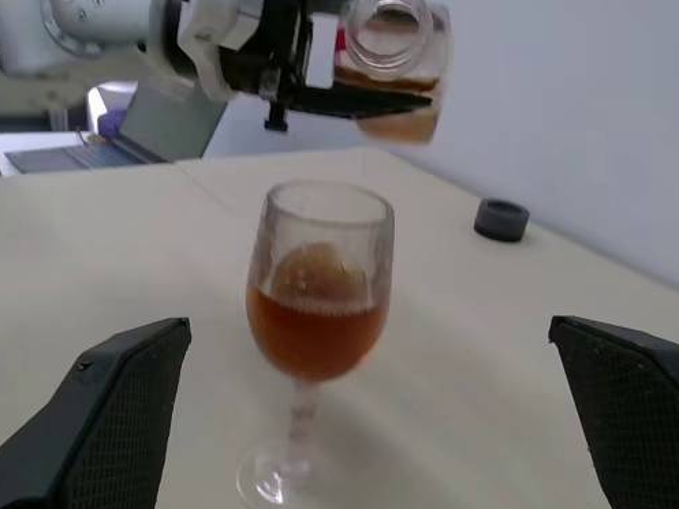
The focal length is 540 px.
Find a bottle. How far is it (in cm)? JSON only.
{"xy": [392, 34], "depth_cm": 25.6}
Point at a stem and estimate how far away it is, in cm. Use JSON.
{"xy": [294, 468], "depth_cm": 31.8}
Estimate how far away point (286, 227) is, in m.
0.22
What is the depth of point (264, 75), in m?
0.27
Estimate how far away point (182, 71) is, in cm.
28.8
